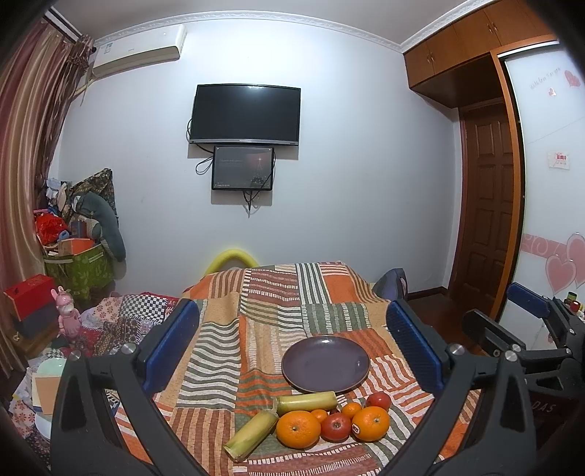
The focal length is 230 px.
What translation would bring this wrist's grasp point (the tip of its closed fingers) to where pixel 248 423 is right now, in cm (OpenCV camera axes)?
(-7.0, 25.3, 12.2)

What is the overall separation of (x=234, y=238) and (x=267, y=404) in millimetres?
1257

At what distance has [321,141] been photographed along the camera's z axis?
148.7cm

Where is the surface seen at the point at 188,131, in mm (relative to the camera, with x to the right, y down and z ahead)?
(-718, -713, 1288)

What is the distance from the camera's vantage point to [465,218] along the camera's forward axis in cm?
172.8

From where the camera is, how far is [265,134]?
1.333 meters

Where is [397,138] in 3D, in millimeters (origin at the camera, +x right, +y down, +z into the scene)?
(867, -811, 1601)

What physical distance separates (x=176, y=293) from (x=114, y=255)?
22.04 inches

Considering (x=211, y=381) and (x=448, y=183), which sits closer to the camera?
(x=211, y=381)

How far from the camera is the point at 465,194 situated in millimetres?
1703

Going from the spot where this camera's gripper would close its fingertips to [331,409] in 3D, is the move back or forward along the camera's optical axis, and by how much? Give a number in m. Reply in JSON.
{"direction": "forward", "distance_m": 0.173}

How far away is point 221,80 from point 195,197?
869mm

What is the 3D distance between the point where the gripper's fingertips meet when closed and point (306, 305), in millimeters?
612

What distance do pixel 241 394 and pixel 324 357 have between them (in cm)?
21.1

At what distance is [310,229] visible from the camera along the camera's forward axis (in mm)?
1589

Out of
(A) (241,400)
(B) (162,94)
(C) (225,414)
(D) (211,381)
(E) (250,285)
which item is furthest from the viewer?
(B) (162,94)

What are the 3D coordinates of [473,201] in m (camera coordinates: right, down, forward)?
(1.713, -0.327, 1.620)

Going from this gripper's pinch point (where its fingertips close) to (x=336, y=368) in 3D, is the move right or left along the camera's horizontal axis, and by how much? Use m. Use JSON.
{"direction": "right", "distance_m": 0.094}

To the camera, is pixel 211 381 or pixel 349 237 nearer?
pixel 211 381

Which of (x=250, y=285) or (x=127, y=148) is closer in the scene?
(x=250, y=285)

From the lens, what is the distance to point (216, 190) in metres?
1.411

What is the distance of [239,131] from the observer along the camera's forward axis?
1.295 metres

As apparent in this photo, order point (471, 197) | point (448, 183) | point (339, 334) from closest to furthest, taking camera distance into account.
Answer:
point (339, 334) → point (471, 197) → point (448, 183)

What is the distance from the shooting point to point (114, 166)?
1.196 meters

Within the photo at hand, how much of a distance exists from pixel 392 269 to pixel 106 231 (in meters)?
2.131

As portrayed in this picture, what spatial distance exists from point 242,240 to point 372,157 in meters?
1.150

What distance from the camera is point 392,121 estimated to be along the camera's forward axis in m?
1.563
